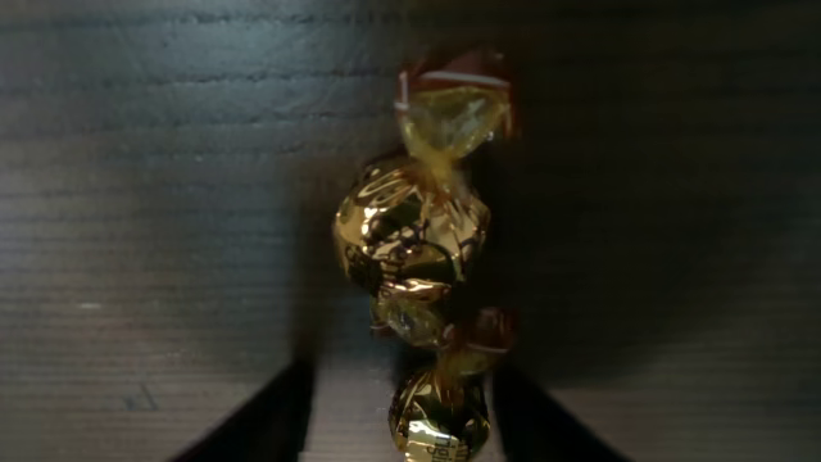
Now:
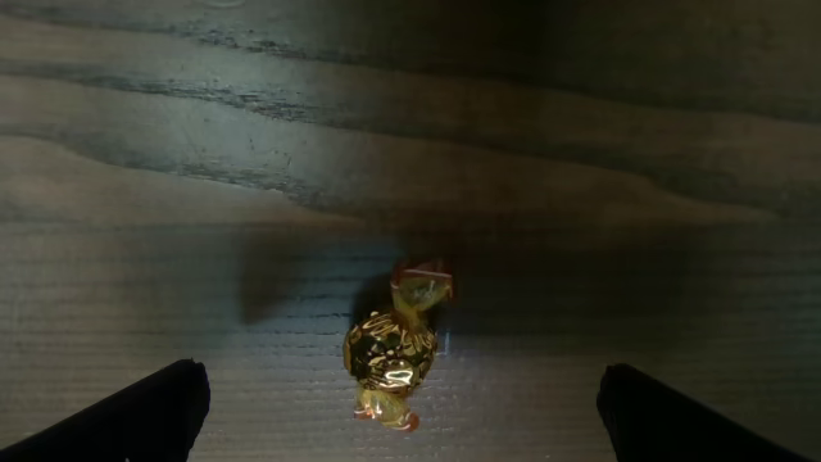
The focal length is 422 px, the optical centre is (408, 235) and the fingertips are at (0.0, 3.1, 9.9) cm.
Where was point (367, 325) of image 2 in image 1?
[365, 191]
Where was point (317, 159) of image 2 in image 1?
out of view
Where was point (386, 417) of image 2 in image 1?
[417, 335]
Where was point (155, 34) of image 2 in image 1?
out of view
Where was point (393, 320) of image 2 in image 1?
[407, 179]
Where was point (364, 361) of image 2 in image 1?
[366, 252]
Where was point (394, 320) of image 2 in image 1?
[410, 179]
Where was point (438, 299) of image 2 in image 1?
[485, 135]
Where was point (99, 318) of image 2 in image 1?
out of view
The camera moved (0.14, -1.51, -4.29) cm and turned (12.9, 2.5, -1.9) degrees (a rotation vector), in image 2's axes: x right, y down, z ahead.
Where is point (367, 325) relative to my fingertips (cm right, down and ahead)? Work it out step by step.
Same point in image 1: (365, 191)
Lens distortion: small
Without the rotation = (365, 191) rotated by (-12.9, -2.5, 1.9) degrees = (346, 285)
Parallax in y = 285 - 325 = -40 px
Pixels from centre = 285 - 235 = 50 px
Depth = (focal length * move down - pixels from centre * move ahead) / parallax = (422 * (-1.51) - 50 * (-4.29)) / (-40) = (-637.22 - (-214.5)) / (-40) = -422.72 / (-40) = 10.6 cm
Right of the camera = (x - centre x) * depth / focal length = (367 - 408) * 10.6 / 422 = -1.0 cm
Down from the camera = (y - centre y) * depth / focal length = (325 - 235) * 10.6 / 422 = 2.3 cm
From the fingertips = (right, down, depth) - fingertips = (-1.0, 2.3, 10.6) - (0.0, 3.1, 9.9) = (-1.0, -0.8, 0.7) cm
Between the fingers? maybe
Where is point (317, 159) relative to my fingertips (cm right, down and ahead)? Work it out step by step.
Same point in image 1: out of view, so can't triangulate
Estimated depth ≈ 9.7 cm
Right of the camera = (x - centre x) * depth / focal length = (317 - 408) * 9.7 / 422 = -2.1 cm
Down from the camera = (y - centre y) * depth / focal length = (159 - 235) * 9.7 / 422 = -1.7 cm
From the fingertips = (right, down, depth) - fingertips = (-2.1, -1.7, 9.7) - (0.0, 3.1, 9.9) = (-2.1, -4.8, -0.2) cm
Between the fingers? no
